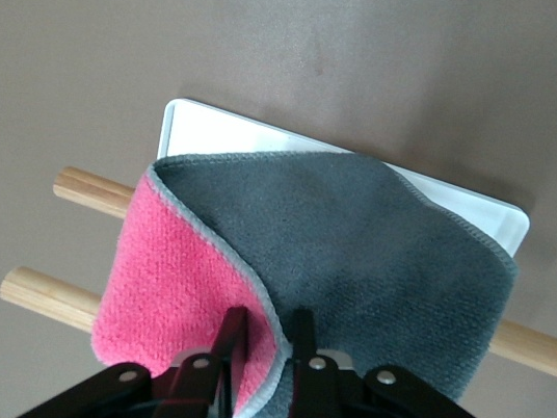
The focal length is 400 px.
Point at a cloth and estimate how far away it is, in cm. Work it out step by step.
Location: (272, 233)
Edge pixels: (123, 228), (486, 349)
Size in the image = √((486 - 123)² + (349 - 228)²) = 383 px
True size ≈ 14.7 cm
Distance = focal length × true size / size in the image = 400 × 14.7 / 383 = 15.4 cm
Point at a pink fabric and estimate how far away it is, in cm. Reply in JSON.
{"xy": [173, 285], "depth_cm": 14.8}
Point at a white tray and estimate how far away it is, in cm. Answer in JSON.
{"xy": [196, 128], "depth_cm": 26.7}
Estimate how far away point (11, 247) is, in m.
0.34
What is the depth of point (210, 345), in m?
0.14
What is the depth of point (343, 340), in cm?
14.5
